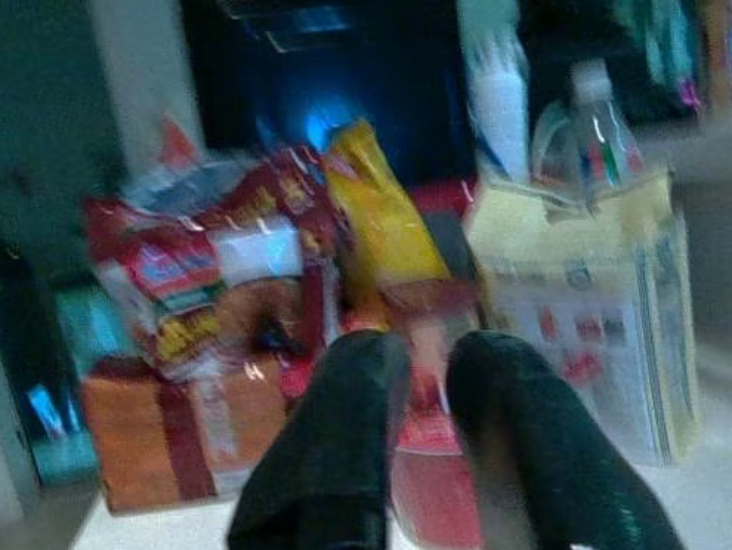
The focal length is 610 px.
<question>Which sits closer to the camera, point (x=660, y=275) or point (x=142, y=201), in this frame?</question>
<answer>Closer: point (x=660, y=275)</answer>
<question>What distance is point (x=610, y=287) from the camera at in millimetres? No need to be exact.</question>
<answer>Estimated at 413 millimetres.</answer>
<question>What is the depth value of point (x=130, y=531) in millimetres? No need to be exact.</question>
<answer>I'd estimate 474 millimetres.</answer>
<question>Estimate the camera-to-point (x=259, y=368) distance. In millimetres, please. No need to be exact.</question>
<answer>Roughly 481 millimetres.</answer>
